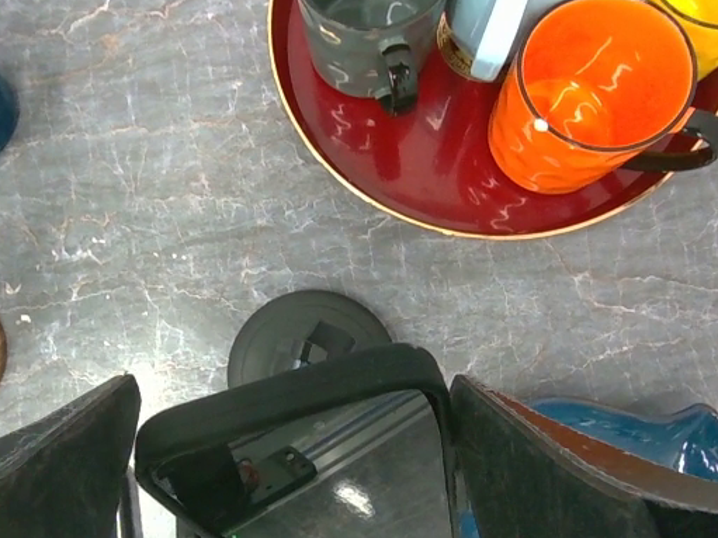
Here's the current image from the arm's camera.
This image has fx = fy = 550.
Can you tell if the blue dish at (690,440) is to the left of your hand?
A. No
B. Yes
A. No
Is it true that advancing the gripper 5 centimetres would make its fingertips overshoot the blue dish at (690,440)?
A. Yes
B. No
B. No
